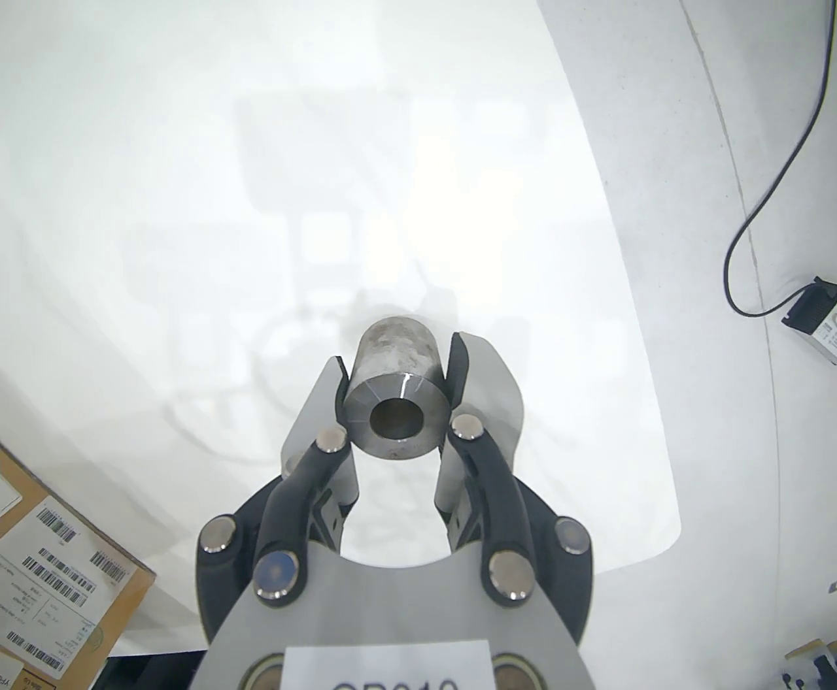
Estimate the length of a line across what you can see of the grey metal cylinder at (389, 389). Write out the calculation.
True span ~ 3.2 cm
Edge pixels: (345, 398), (444, 379)
Apparent span = sqrt((444 - 345)**2 + (398 - 379)**2) = 101 px
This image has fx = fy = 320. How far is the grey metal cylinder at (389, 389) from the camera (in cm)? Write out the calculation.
Distance from the camera = focal length * true span / apparent span = 320 * 3.2 / 101 = 10.1 cm
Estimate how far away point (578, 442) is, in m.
0.18
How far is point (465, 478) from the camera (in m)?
0.08
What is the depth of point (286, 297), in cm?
15.0
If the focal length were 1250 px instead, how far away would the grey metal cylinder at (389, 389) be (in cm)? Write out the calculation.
Distance from the camera = focal length * true span / apparent span = 1250 * 3.2 / 101 = 39.6 cm
